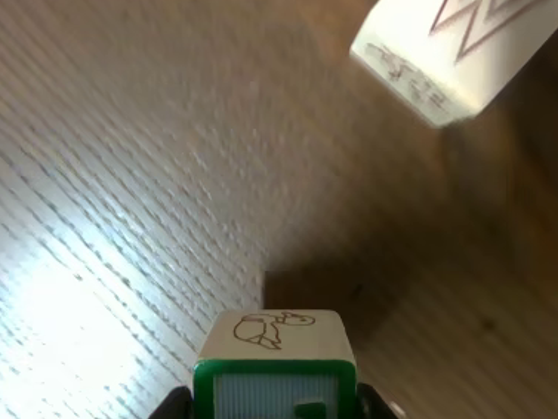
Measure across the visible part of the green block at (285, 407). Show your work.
Actual size ≈ 2.8 cm
Edges: (196, 407), (354, 407)
Size in pixels = 354 − 196 = 158 px
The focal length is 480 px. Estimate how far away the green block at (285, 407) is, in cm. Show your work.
Depth = focal length × actual size ÷ size in pixels = 480 × 2.8 ÷ 158 = 8.5 cm
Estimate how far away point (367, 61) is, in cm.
12.2
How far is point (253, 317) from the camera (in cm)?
11.0
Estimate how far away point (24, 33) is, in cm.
12.9
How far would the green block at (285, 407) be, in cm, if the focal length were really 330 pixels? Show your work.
Depth = focal length × actual size ÷ size in pixels = 330 × 2.8 ÷ 158 = 5.8 cm
